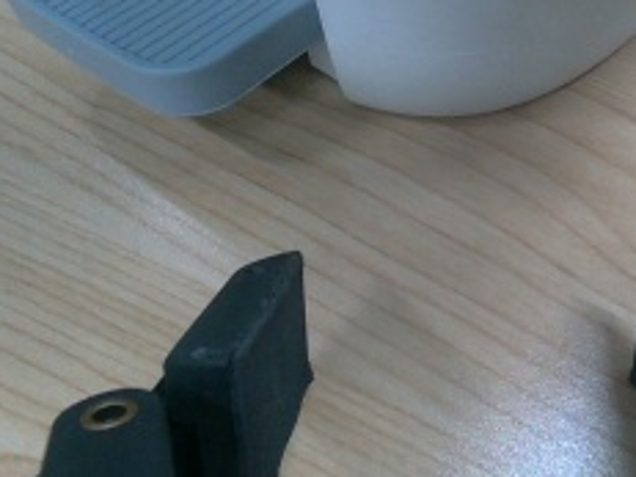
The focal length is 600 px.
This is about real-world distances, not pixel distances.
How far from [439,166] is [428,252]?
0.86 inches

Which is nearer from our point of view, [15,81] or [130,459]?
[130,459]

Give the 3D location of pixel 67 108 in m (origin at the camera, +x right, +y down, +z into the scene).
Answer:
(-0.060, -0.031, 0.159)

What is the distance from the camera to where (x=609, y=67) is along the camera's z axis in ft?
0.45

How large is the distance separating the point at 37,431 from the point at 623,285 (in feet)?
0.36

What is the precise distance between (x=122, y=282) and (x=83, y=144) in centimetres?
4.1

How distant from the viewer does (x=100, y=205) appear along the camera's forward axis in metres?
0.14

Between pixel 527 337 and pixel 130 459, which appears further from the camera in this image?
pixel 527 337

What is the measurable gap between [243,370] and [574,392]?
0.06 meters

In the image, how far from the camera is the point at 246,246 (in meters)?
0.13

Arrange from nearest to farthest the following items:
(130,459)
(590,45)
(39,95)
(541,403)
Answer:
1. (130,459)
2. (541,403)
3. (590,45)
4. (39,95)

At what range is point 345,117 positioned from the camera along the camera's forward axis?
142mm

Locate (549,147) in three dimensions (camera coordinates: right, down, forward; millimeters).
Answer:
(51, -20, 127)

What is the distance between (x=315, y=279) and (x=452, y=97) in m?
0.05

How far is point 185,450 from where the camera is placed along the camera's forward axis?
0.07 metres

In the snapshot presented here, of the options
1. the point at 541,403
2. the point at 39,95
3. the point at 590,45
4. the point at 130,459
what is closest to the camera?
the point at 130,459

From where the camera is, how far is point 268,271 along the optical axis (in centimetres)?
8.8

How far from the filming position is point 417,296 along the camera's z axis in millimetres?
113

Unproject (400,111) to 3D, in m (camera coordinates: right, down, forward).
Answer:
(0.019, -0.028, 0.132)

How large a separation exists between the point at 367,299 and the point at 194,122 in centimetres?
6.4

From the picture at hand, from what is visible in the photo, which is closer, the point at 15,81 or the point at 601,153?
the point at 601,153

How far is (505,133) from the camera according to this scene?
5.15 inches

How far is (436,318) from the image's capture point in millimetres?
110
